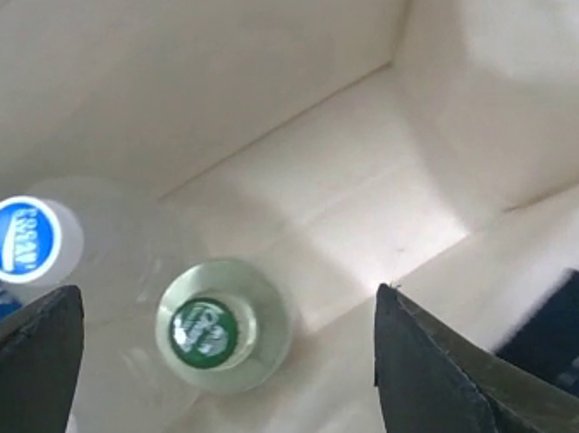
With a forward move of 0.3 metres, do the fingertips end up beyond where they'd be level with the canvas bag @ <447, 59>? Yes or no? -> Yes.
The gripper should line up with the blue-and-white cap @ <31, 237>; which way should it move sideways? -> Left.
The canvas bag @ <447, 59>: which way does the green cap @ <203, 325> have to move to get there, right or left? -> Right.
Tell me if the blue-and-white cap @ <31, 237> is up or down from the green cap @ <203, 325> in this photo. -> Up.
Answer up or down. In the frame, which way is the blue-and-white cap @ <31, 237> from the canvas bag @ <447, 59>? -> Down.
Does a 0.03 metres forward stroke of the gripper carry the fingertips past the green cap @ <203, 325>? Yes or no? -> No.
